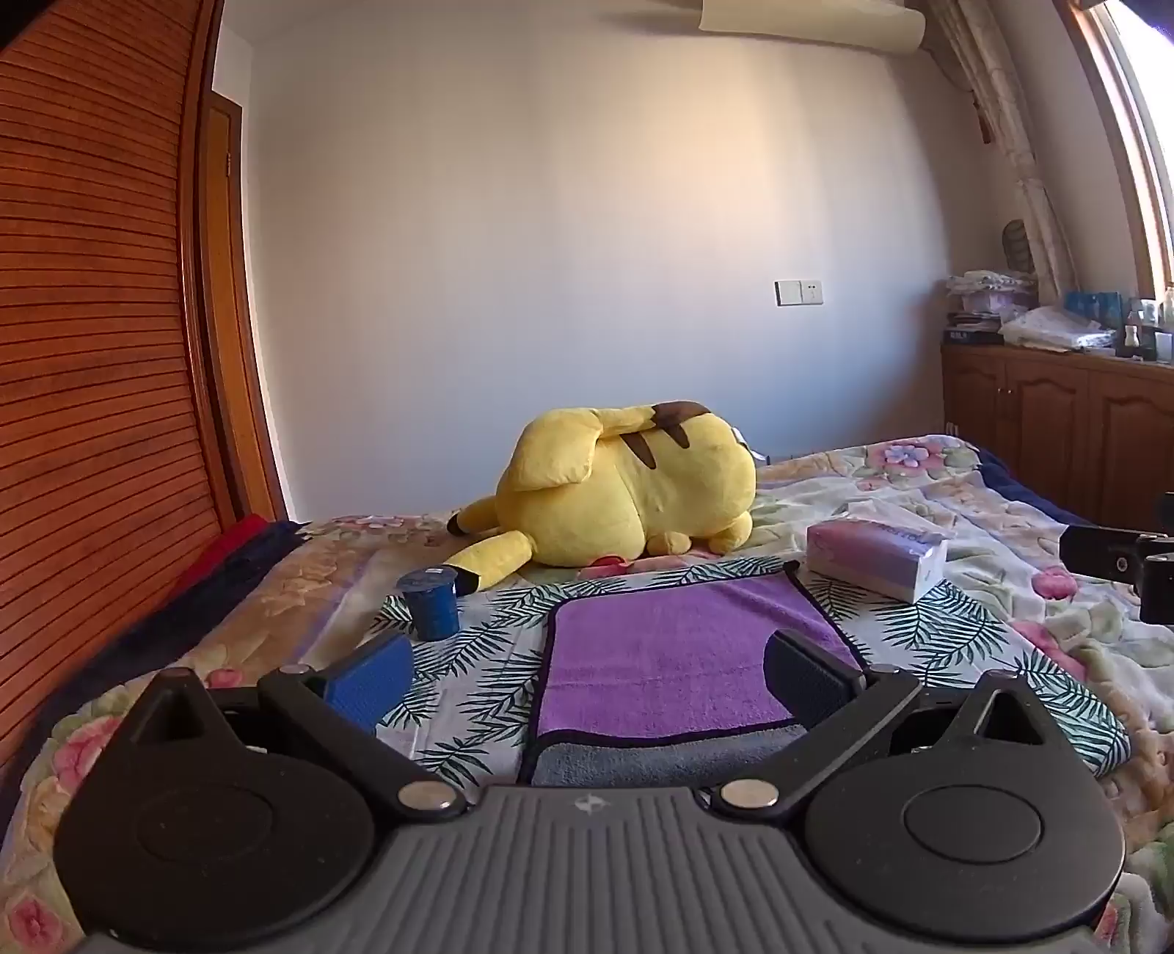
Which direction, right or left, would a robot push the yellow plush toy to get it to the tissue pack?
Right
In the photo, compared with the yellow plush toy, is the grey underside down or up?
Down
where is the blue cup at [430, 602] relative to the grey underside at [661, 760] in camera left/right, up/down, forward/back terms?
Left: 8.3 in, up: 2.7 in, forward: 8.4 in
Left or right: which way does the blue cup travel to reach the purple towel at [665, 654] in this shot?
Right
